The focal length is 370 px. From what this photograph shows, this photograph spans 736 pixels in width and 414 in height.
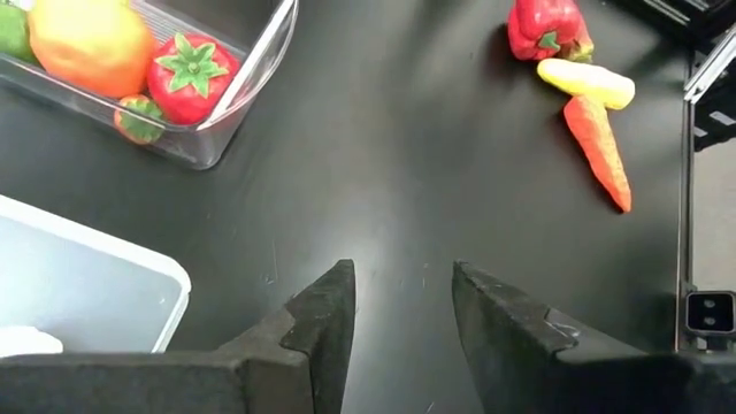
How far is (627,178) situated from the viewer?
0.451 metres

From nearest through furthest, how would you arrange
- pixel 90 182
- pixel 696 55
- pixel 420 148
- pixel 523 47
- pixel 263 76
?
1. pixel 263 76
2. pixel 90 182
3. pixel 420 148
4. pixel 523 47
5. pixel 696 55

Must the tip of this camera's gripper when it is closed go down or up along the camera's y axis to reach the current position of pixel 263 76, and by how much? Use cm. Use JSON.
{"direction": "up", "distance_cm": 10.9}

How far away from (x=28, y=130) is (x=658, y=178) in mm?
653

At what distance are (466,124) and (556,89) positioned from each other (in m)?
0.148

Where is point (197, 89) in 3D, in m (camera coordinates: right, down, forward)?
(-0.124, -0.086, 0.263)

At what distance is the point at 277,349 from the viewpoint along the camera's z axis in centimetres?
5.9

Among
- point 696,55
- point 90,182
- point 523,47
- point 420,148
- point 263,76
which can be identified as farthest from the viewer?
point 696,55

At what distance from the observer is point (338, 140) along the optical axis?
0.353 metres

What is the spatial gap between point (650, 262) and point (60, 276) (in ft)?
1.859

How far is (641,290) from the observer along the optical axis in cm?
41.1

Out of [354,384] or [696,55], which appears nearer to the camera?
[354,384]

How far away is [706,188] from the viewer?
49.3 centimetres

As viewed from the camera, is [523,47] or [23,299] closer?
[23,299]

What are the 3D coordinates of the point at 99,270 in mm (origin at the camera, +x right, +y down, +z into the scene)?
(-197, 44, 267)

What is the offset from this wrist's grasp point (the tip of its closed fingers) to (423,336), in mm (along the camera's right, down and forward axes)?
(36, 91, 217)

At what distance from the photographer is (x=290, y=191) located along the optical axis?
0.327 meters

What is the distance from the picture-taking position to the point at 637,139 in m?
0.475

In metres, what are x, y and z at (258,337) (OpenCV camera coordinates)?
(-0.019, 0.021, 0.063)

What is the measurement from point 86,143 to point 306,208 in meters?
0.179

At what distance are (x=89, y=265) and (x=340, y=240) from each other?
18.8 centimetres

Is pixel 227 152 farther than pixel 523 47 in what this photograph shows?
No

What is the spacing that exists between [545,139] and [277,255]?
1.070 ft

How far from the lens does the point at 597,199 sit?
0.427 m

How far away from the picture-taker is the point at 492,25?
0.453 metres

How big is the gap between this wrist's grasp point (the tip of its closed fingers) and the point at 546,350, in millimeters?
54

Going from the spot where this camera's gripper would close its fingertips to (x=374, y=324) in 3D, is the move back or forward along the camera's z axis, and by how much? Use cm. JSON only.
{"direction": "forward", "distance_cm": 20.7}
